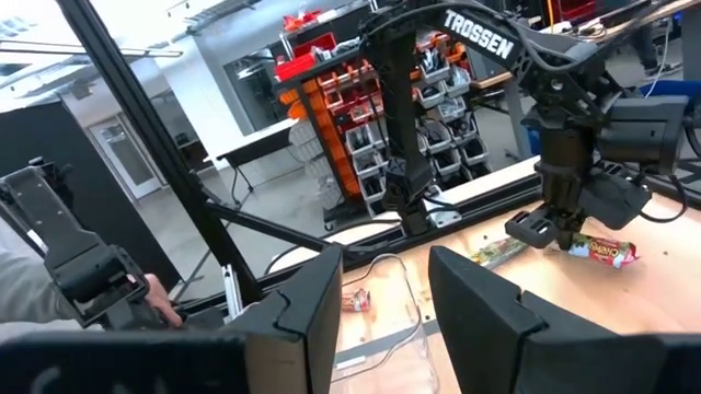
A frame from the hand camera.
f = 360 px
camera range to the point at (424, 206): 68.1 centimeters
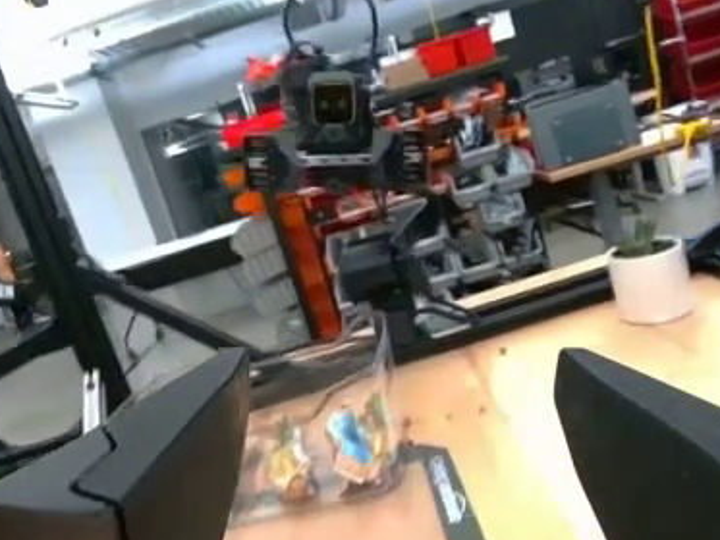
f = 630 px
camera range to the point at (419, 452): 54.9 centimeters
